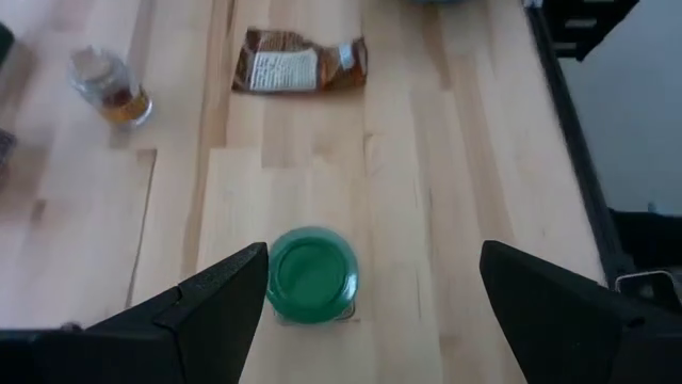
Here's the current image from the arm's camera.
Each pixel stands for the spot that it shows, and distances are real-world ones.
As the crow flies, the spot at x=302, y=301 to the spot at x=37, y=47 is 37.1 centimeters.
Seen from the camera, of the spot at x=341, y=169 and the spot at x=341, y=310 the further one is the spot at x=341, y=169.
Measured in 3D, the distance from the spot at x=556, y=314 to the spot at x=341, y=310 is 9.5 centimeters.
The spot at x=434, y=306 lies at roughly 25.6 centimeters from the camera.
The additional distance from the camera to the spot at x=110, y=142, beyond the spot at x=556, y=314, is 21.8 centimeters.
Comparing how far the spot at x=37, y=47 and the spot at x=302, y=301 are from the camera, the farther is the spot at x=37, y=47.
